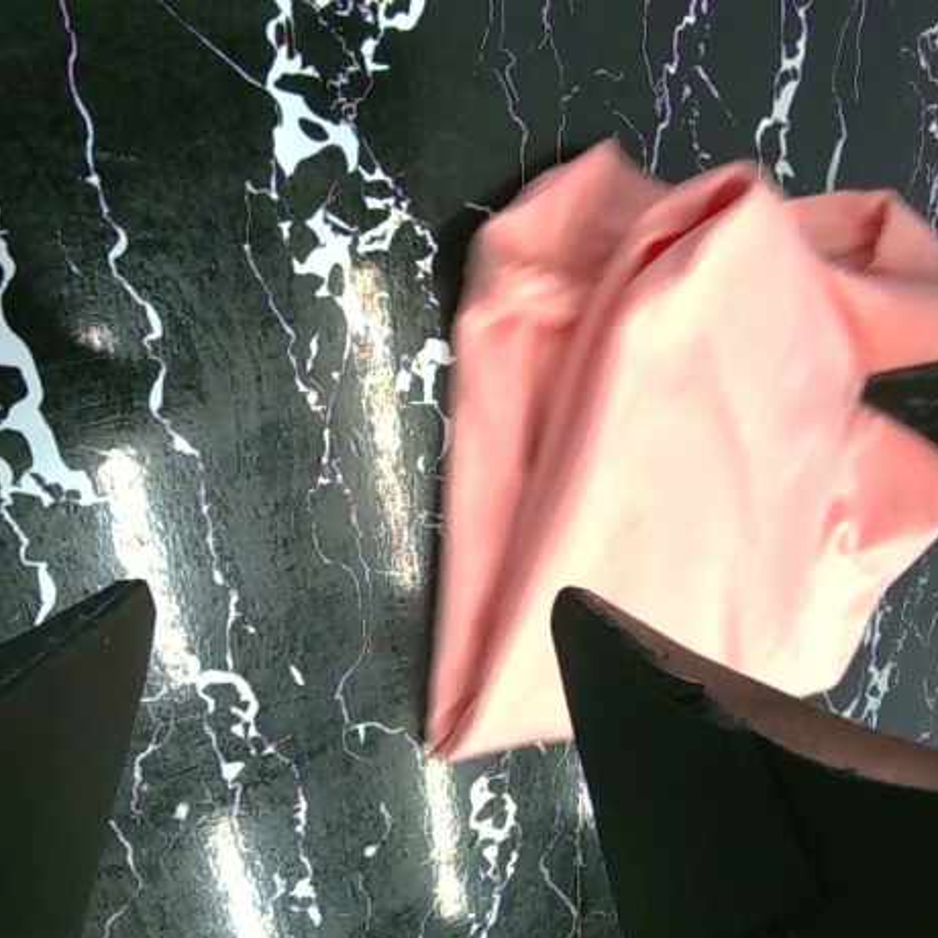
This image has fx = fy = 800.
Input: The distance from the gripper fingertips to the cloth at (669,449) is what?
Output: 18.4 centimetres
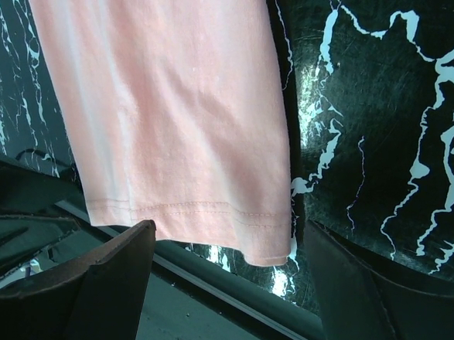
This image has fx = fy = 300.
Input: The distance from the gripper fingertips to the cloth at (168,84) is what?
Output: 9.8 centimetres
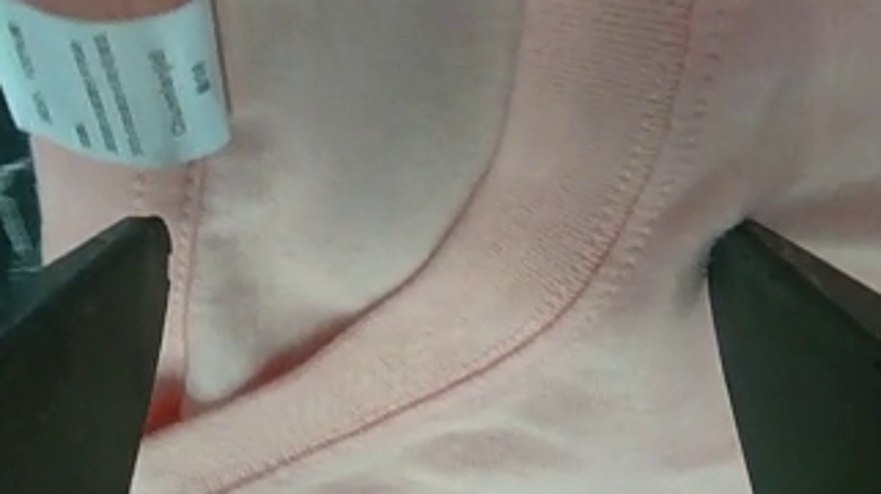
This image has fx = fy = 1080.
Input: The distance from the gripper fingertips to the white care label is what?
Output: 4.7 centimetres
